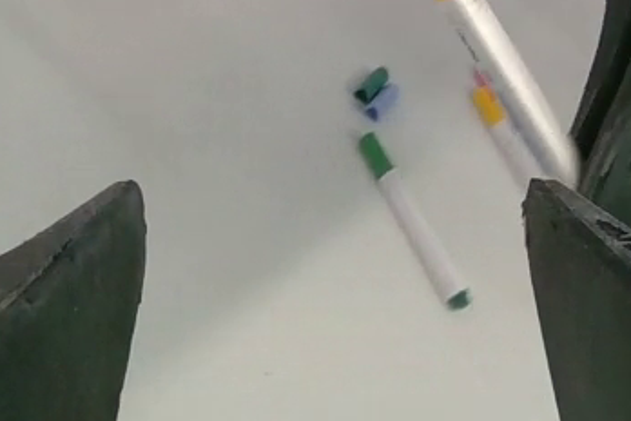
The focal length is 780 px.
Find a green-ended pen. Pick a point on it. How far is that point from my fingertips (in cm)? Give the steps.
Where the fingertips would meet: at (338, 200), depth ≈ 14.9 cm
Green-ended pen: at (436, 262), depth ≈ 45.2 cm
Ahead = object depth - fingertip depth = 45.2 - 14.9 = 30.3 cm
Right of the fingertips ≈ 5.3 cm
Down from the fingertips ≈ 7.2 cm
Straight-line distance = √(ahead² + right² + down²) = √(30.3² + 5.3² + 7.2²) = 31.6 cm
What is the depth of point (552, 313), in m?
0.13
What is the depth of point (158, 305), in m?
0.39
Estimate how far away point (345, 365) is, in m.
0.40
